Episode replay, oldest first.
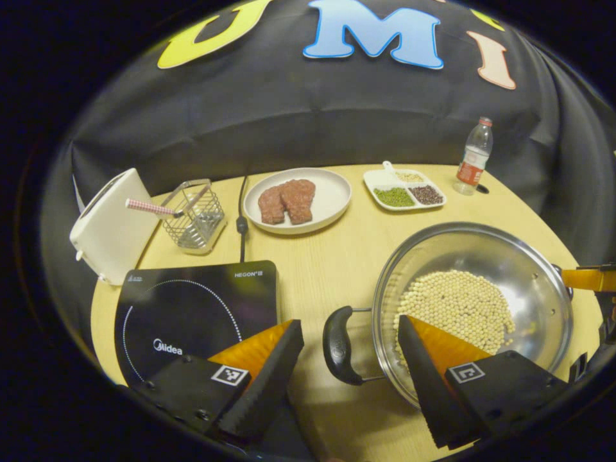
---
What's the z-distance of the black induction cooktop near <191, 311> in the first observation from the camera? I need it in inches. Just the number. 8.2
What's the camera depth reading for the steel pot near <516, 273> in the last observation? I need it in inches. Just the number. 6.9
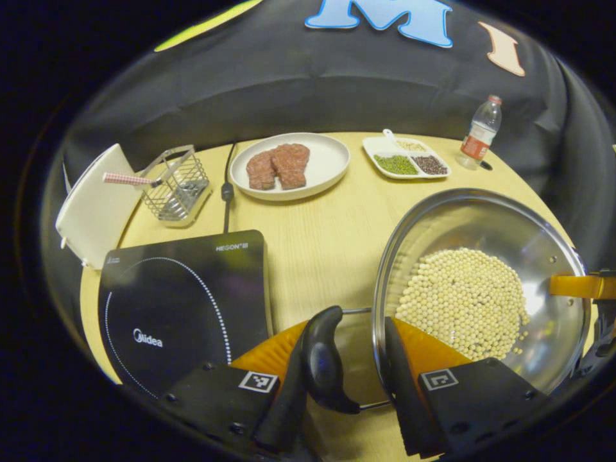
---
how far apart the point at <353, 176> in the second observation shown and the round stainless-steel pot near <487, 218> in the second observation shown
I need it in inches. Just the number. 9.6
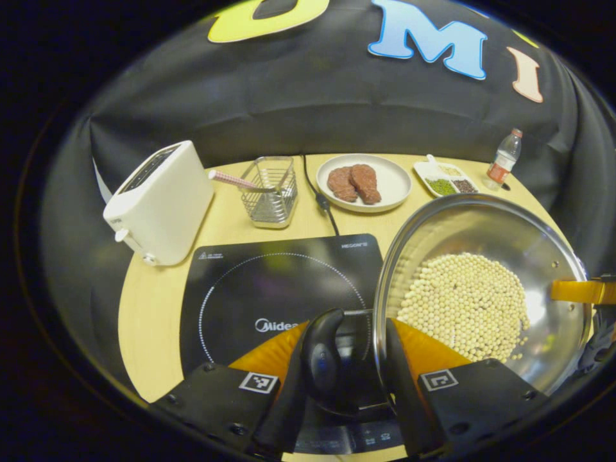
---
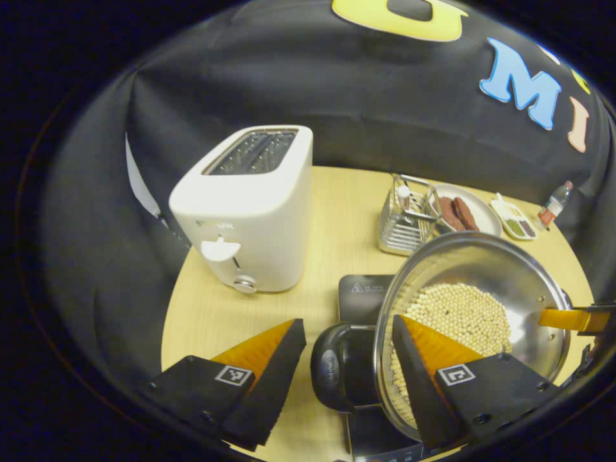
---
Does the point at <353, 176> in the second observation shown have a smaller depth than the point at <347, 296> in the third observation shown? Nope
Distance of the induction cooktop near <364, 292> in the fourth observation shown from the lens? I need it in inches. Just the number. 8.9
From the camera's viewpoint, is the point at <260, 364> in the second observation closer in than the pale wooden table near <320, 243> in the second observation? Yep
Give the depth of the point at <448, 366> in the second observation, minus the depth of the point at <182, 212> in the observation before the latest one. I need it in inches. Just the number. -11.0
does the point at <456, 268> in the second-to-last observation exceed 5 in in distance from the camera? Yep
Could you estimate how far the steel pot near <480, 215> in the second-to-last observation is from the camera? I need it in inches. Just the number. 7.0
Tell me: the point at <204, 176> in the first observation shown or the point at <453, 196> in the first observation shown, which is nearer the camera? point at <453, 196> in the first observation shown
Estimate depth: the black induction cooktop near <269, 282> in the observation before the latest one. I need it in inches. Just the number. 10.3
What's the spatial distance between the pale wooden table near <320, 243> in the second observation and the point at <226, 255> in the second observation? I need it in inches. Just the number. 4.8
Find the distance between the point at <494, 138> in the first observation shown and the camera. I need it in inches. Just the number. 16.5
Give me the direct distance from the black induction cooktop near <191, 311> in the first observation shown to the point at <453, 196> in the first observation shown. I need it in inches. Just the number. 22.8
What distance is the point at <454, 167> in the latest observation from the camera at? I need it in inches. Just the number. 18.0
